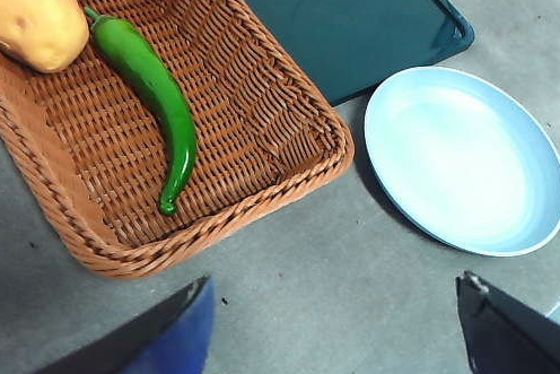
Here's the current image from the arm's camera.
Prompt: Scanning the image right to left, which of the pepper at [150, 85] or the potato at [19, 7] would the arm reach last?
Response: the potato

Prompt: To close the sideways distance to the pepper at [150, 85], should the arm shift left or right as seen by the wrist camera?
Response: left

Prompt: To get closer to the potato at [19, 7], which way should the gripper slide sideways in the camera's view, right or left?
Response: left

